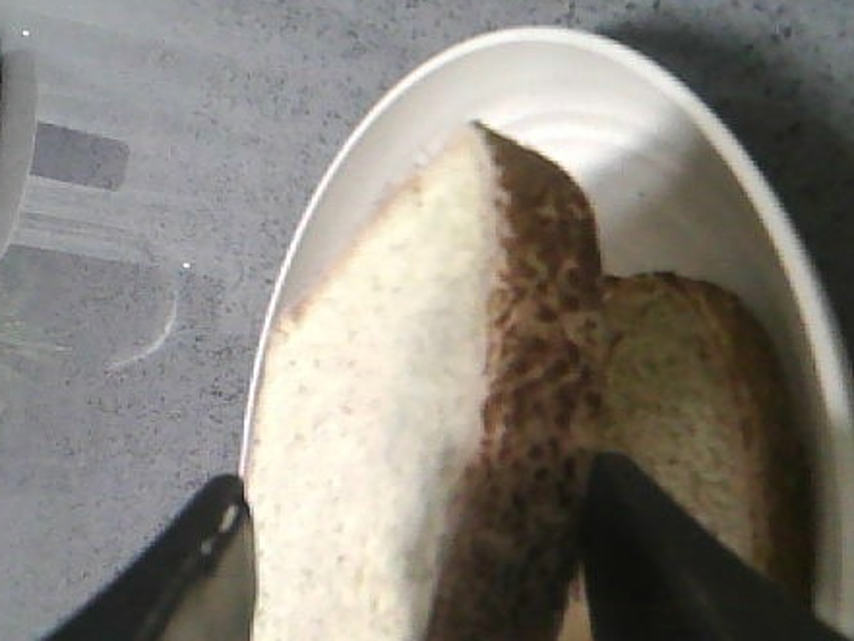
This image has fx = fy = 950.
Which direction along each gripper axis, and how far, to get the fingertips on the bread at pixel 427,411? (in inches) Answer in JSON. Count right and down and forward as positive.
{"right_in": 0.0, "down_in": -0.2, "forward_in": 0.9}

